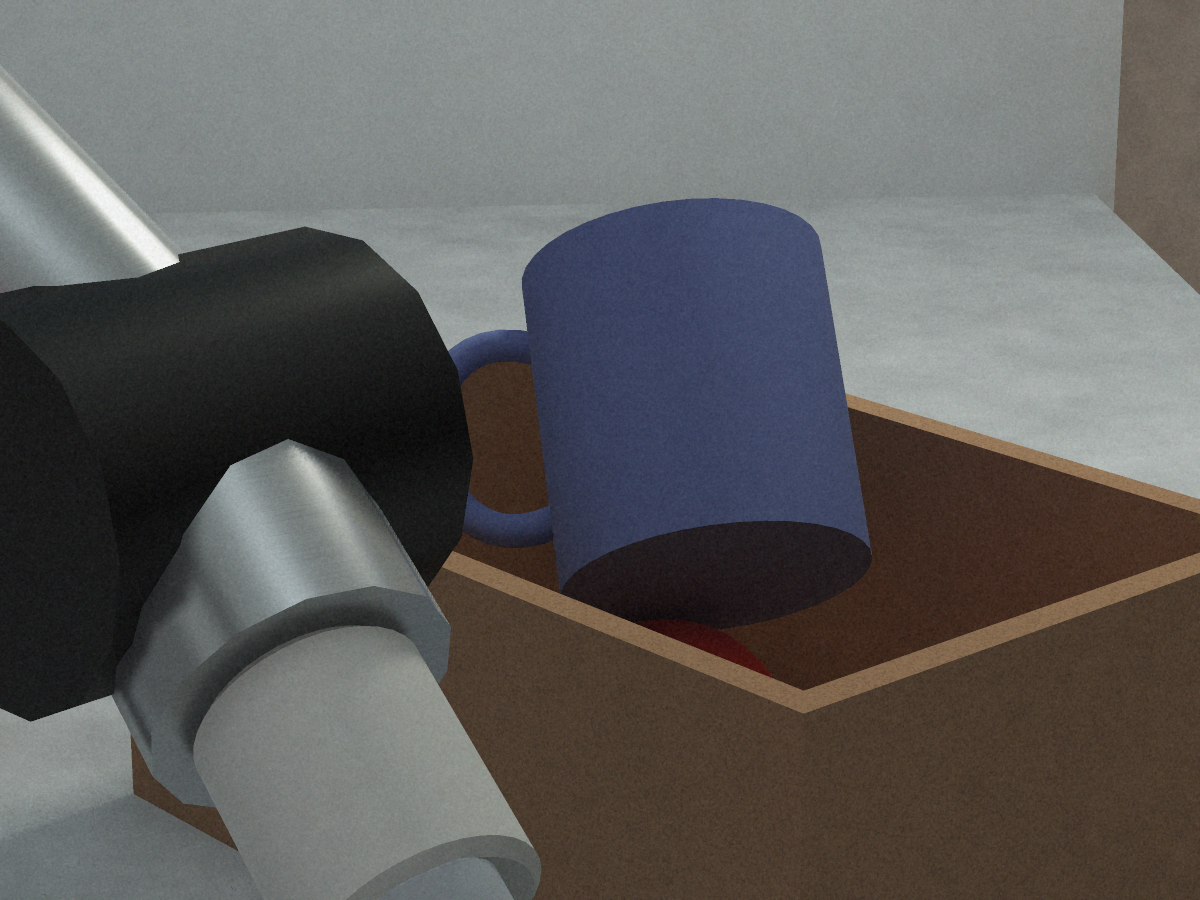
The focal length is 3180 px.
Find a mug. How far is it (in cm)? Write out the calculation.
Position in the image: (685, 416)
Opposite edges: (613, 213), (680, 619)
Apparent size = √((680 − 613)² + (619 − 213)²) = 411 px
True size ≈ 12.3 cm
Depth = focal length × true size ÷ apparent size = 3180 × 12.3 ÷ 411 = 95.2 cm
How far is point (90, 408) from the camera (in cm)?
63.8
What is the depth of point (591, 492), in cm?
89.9
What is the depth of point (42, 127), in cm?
70.2
